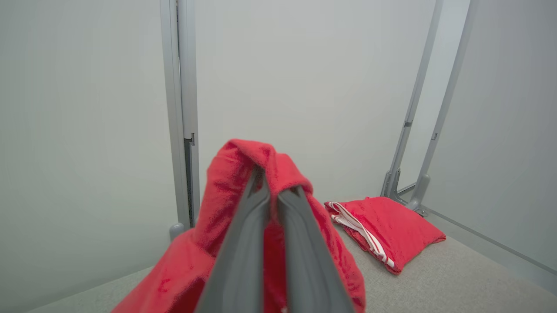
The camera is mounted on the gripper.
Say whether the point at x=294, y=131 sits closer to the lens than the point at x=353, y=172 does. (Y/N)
Y
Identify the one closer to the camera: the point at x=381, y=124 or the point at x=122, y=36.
The point at x=122, y=36
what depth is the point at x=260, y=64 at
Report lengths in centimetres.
About 58.9 cm
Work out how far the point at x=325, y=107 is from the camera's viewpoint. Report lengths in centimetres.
About 77.0 cm
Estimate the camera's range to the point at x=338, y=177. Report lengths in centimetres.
About 94.4 cm
